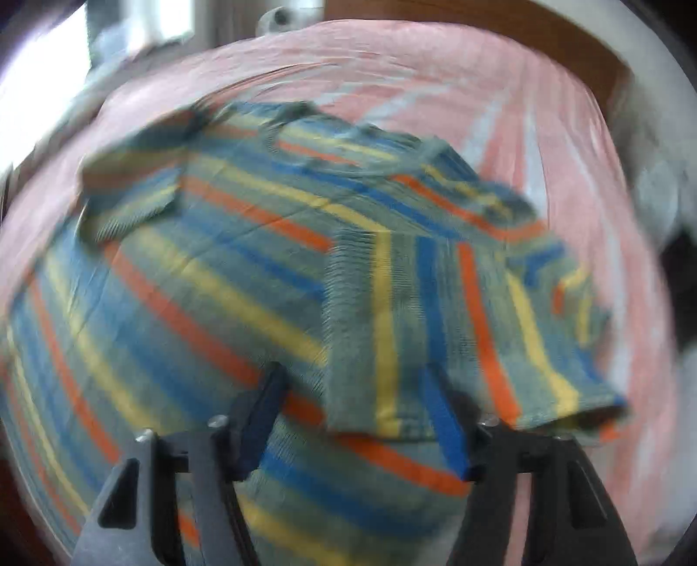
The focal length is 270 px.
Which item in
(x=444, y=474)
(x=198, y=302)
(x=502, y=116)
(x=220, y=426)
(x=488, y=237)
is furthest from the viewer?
(x=502, y=116)

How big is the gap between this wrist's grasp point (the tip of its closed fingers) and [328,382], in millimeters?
31

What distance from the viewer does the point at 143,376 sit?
0.090 m

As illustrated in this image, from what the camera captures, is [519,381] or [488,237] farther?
[488,237]

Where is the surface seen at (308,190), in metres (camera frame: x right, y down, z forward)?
(-0.027, -0.066, 0.154)

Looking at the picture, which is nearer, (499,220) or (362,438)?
(362,438)

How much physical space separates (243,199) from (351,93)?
0.237 metres

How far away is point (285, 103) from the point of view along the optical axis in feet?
0.749

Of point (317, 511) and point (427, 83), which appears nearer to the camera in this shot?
point (317, 511)

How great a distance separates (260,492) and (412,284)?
112 millimetres

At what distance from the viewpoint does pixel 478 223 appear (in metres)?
0.154

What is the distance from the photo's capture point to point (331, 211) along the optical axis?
0.480ft

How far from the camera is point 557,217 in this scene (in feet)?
0.597

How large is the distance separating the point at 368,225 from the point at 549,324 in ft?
0.386

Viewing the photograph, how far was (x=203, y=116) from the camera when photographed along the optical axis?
8.09 inches

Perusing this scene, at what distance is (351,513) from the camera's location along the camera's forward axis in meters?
0.076

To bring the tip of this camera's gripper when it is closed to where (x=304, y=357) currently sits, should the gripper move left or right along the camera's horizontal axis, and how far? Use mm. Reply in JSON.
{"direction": "left", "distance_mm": 20}

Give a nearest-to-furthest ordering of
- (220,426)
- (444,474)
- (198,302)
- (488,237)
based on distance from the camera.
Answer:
(220,426)
(444,474)
(198,302)
(488,237)

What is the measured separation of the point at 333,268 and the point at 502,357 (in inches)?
3.56

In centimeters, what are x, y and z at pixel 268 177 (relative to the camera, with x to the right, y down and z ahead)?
(-5.5, -8.1, 16.0)

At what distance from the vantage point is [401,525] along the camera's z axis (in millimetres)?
75

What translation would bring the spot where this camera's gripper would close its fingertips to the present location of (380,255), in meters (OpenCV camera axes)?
(0.013, -0.058, 0.003)

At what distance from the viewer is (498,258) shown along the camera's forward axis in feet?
0.453

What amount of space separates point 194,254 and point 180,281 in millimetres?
17

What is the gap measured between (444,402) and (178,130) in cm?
30.5

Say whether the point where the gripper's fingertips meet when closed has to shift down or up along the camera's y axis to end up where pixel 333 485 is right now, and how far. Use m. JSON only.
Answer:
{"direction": "down", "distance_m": 0.032}

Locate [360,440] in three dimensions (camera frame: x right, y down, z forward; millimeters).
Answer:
(3, 53, 91)
